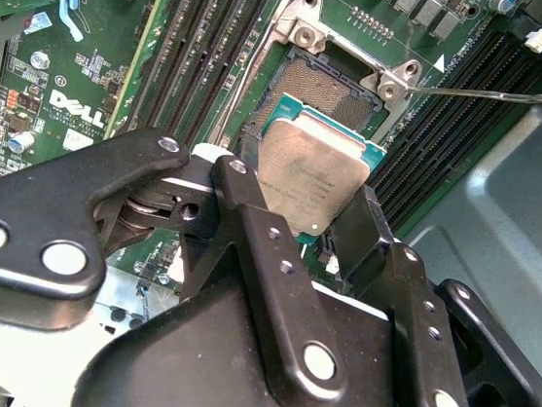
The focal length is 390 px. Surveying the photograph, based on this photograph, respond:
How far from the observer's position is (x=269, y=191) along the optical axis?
0.148m

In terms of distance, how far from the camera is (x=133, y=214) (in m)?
0.101

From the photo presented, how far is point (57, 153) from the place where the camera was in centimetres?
20.0

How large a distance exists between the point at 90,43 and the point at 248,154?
101 mm

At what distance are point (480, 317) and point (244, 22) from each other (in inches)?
5.59

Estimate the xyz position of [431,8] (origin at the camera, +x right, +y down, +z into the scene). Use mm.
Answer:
(66, -80, 156)

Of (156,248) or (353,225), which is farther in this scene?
(156,248)

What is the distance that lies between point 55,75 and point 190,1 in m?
0.073

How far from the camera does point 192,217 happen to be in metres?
0.108

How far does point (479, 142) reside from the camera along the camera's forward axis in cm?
19.3

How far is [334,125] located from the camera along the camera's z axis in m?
0.146

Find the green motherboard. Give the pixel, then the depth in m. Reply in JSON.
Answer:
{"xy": [68, 80], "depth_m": 0.179}

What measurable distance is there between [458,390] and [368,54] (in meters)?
0.144

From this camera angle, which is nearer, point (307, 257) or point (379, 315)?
point (379, 315)

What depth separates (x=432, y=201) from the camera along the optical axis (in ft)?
0.710

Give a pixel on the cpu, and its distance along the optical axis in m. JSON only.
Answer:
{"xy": [313, 173], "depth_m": 0.146}

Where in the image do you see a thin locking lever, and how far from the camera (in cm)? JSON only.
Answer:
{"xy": [491, 96], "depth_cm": 13.3}

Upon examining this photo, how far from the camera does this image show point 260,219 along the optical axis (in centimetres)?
8.8

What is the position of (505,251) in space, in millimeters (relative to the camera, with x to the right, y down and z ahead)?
(104, 21, 169)

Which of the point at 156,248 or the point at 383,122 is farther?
the point at 156,248
